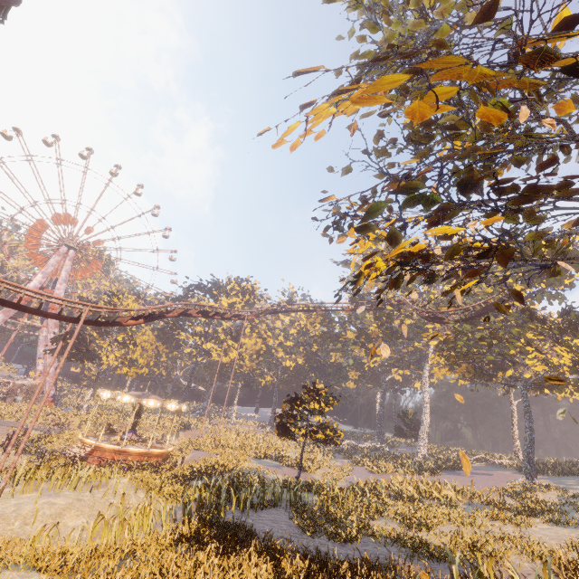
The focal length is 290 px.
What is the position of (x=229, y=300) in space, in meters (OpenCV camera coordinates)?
(-12.42, 2.33, 59.75)

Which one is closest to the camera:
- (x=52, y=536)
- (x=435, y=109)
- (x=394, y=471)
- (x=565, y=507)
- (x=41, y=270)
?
(x=435, y=109)

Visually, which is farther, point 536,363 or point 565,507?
point 536,363

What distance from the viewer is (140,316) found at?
19625mm

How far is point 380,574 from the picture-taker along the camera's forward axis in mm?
6801

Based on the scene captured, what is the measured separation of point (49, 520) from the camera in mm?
12031

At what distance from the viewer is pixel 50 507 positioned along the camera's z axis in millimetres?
12625

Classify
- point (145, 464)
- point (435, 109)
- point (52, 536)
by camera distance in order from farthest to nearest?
1. point (145, 464)
2. point (52, 536)
3. point (435, 109)

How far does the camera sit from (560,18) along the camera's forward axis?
458cm

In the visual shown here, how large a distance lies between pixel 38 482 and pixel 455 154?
21.4 meters

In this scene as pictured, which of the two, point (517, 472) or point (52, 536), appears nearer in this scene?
point (52, 536)

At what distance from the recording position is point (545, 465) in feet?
100

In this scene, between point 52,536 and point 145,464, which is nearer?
point 52,536

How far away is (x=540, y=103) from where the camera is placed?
13.7ft

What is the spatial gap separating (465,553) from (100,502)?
15.7 metres

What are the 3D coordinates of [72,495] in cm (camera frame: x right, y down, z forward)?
(-1050, 998, 1403)

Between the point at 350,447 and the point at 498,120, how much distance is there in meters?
52.6

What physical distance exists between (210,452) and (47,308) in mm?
44802

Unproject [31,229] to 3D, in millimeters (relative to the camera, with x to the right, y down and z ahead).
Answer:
(-44777, -10430, 50188)

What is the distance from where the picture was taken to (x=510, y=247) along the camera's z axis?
18.1ft

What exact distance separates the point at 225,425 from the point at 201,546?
67.1 metres

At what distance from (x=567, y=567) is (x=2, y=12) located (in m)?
26.9

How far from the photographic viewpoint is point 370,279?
23.6ft
